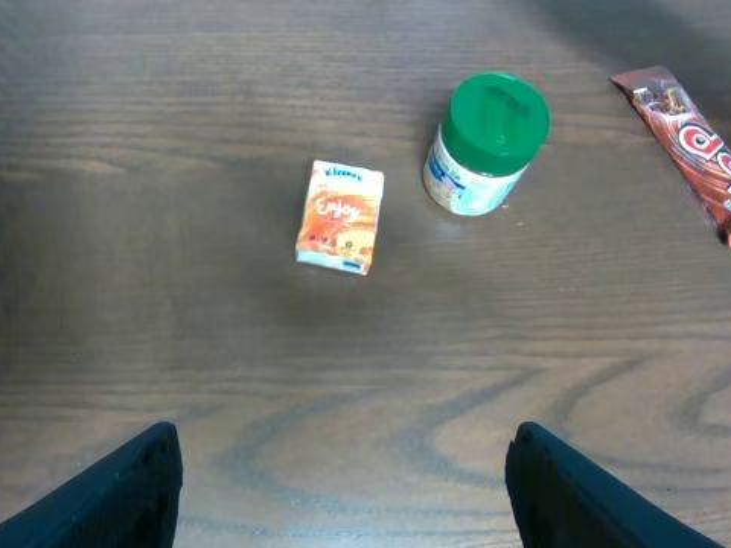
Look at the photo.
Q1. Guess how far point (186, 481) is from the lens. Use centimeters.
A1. 30

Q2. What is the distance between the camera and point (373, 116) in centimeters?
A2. 41

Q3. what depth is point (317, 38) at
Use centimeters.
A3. 44

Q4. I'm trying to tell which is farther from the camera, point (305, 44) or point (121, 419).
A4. point (305, 44)

